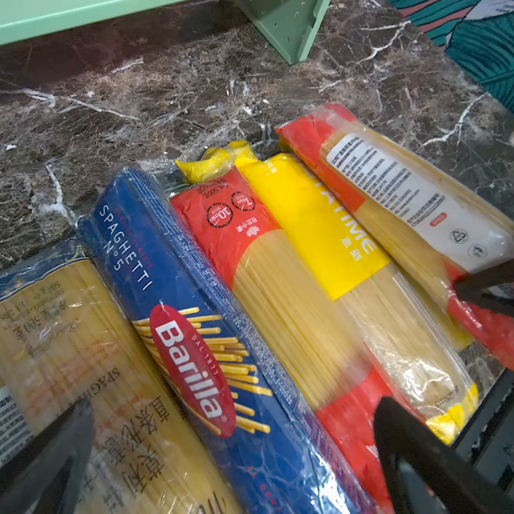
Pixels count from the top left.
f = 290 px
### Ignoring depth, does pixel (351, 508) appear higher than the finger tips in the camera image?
no

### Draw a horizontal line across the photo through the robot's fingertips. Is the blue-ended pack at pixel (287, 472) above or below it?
below

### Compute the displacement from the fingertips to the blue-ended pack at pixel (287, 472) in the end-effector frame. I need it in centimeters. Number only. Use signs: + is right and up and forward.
[3.1, -8.2, 2.7]

